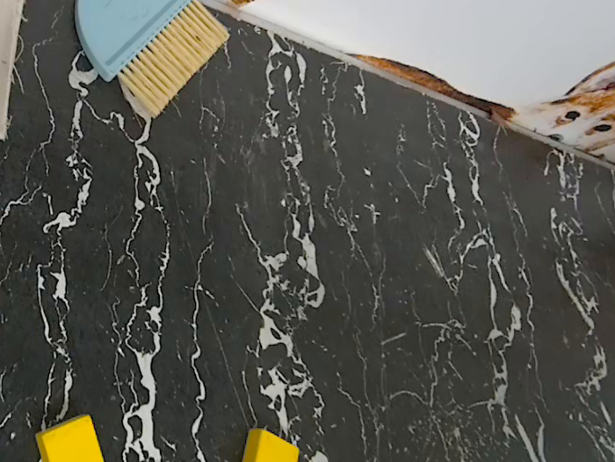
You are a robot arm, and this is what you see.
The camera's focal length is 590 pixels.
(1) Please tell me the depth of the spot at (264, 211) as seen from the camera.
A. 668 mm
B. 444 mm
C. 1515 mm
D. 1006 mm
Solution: B
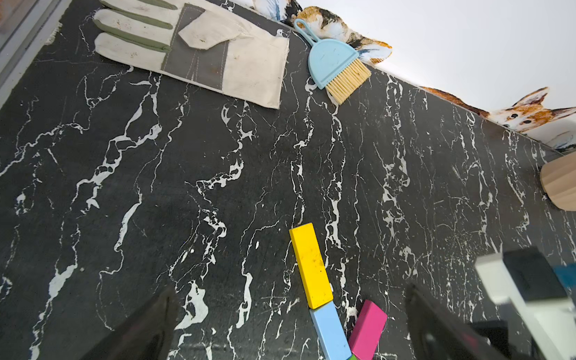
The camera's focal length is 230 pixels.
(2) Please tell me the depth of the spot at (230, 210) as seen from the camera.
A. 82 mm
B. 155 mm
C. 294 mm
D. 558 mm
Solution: C
